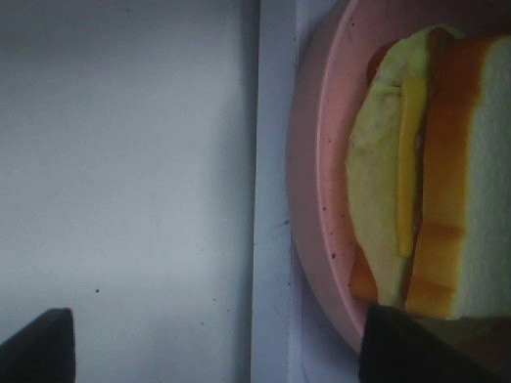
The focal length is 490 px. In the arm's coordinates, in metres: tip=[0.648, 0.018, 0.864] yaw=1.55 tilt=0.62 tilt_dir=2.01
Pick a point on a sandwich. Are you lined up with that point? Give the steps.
Sandwich: at (454, 166)
Where the gripper would land, going straight down: (74, 263)
Offset right in the picture ≈ 0.148 m
Offset up in the picture ≈ 0.043 m
Picture right, in the arm's axes = (cos(yaw), sin(yaw)) = (cos(1.55), sin(1.55)) = (0.021, 1.000)
Picture up, in the arm's axes = (-sin(yaw), cos(yaw)) = (-1.000, 0.021)
Move = offset right * picture right + offset up * picture up = 0.148 * (0.021, 1.000) + 0.043 * (-1.000, 0.021) = (-0.040, 0.149) m
New position = tip + move = (0.648, 0.018) + (-0.040, 0.149) = (0.608, 0.167) m
Length of the move = sqrt((-0.040)^2 + 0.149^2) = 0.154 m
Lined up (within 0.02 m)? 0.154 >= 0.02, so no
